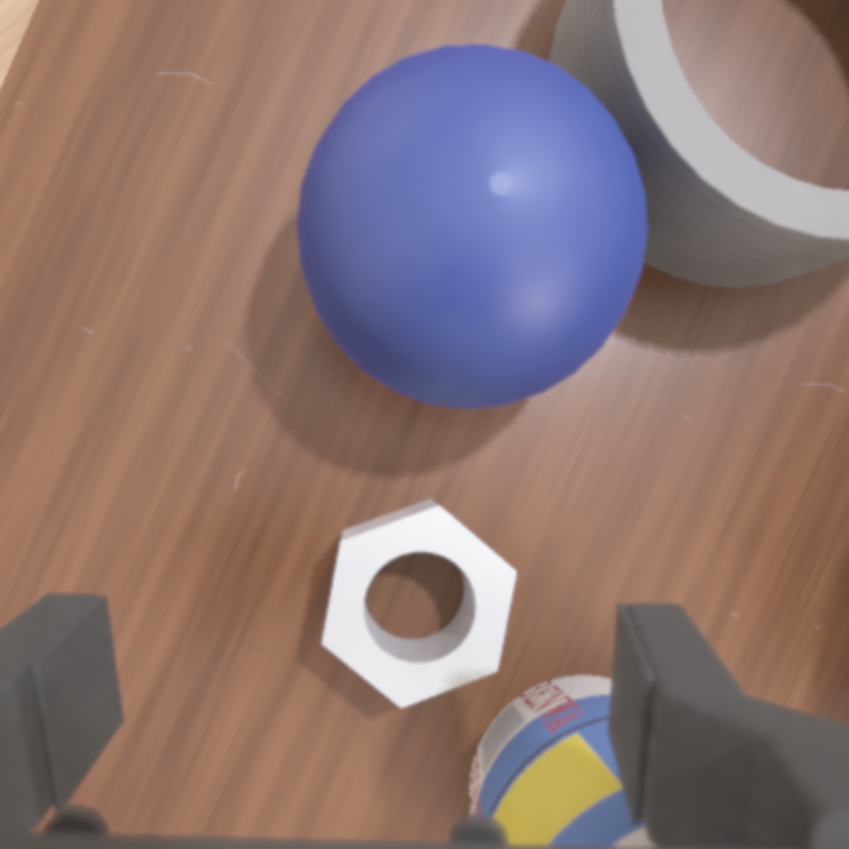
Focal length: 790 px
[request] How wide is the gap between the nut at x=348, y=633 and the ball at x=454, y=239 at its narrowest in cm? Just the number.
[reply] 2
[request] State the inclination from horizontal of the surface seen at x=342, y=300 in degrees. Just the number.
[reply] 62
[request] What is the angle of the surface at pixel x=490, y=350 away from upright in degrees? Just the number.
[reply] 41
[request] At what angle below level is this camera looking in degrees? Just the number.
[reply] 85
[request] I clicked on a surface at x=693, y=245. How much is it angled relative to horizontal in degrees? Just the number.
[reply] 90
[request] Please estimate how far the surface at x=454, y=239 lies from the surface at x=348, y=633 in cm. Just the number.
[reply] 9
